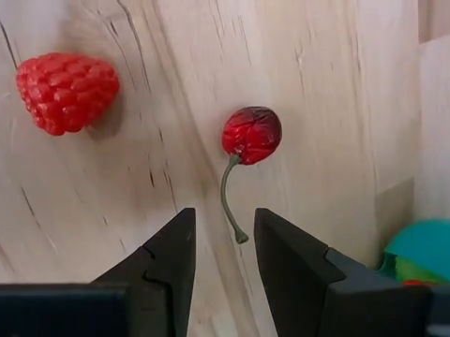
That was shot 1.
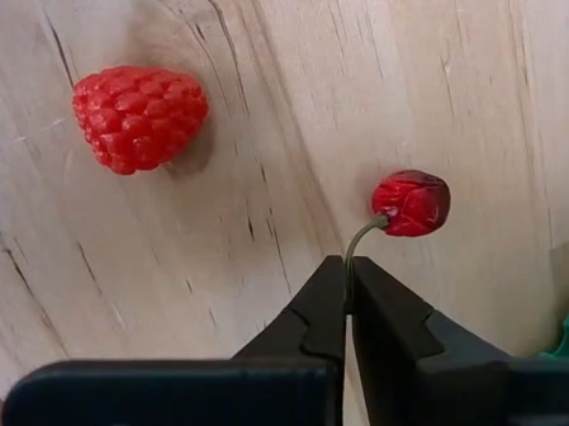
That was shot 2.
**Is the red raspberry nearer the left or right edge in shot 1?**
left

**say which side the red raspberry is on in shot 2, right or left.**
left

